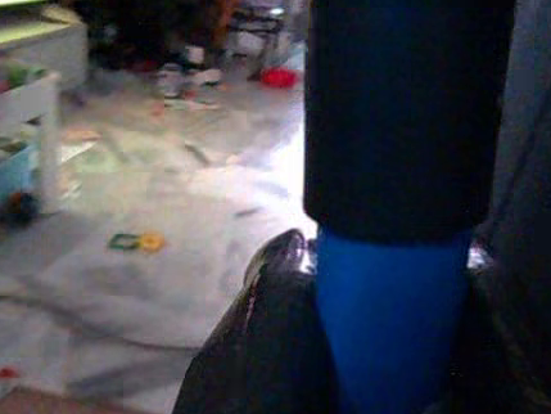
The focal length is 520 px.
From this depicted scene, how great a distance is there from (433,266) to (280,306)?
0.02m

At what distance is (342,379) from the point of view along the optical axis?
0.217 ft

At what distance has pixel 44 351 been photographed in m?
1.11

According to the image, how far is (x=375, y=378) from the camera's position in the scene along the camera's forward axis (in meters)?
0.07

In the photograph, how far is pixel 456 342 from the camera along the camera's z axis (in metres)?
0.07

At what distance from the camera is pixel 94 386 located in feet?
3.45

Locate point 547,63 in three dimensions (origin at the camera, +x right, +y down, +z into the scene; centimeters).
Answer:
(35.0, -18.5, 64.7)

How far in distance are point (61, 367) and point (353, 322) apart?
45.35 inches

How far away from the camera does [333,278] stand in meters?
0.06

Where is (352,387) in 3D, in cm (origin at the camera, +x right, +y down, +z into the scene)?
(1.0, 2.3, 6.6)

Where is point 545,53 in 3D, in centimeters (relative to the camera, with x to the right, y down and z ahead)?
(34.4, -19.7, 64.3)

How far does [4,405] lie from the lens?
3.256 feet

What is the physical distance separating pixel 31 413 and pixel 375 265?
109.4 cm

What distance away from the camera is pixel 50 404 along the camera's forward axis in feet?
3.30

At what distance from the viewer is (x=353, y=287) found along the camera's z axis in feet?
0.20

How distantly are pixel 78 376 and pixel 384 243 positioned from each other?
3.726 feet
